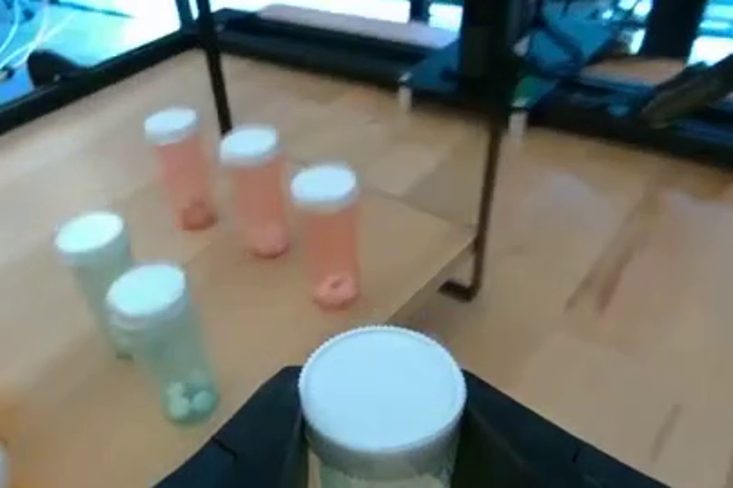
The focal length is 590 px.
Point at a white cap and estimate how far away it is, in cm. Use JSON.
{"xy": [381, 378], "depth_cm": 9.3}
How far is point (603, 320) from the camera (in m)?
0.32
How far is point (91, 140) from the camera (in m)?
0.53
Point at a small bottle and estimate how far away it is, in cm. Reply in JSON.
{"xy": [147, 298], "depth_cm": 19.4}
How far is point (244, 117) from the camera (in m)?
0.54
